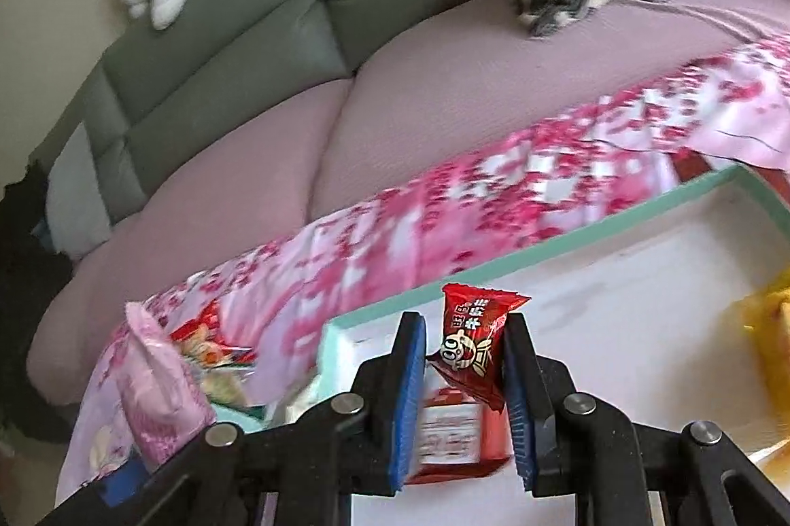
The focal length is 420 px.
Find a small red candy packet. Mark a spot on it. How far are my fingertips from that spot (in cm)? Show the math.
Where the fingertips would meet: pixel (461, 330), depth ≈ 12.9 cm
Small red candy packet: pixel (474, 339), depth ≈ 11.1 cm
Ahead = object depth − fingertip depth = 11.1 − 12.9 = -1.8 cm
Right of the fingertips ≈ 0.3 cm
Down from the fingertips ≈ -0.2 cm
Distance = √(ahead² + right² + down²) = √((-1.8)² + 0.3² + (-0.2)²) = 1.8 cm
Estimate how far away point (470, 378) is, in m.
0.11
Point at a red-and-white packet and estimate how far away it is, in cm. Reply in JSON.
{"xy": [457, 438], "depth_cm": 17.4}
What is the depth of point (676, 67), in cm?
35.3
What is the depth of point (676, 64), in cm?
35.6
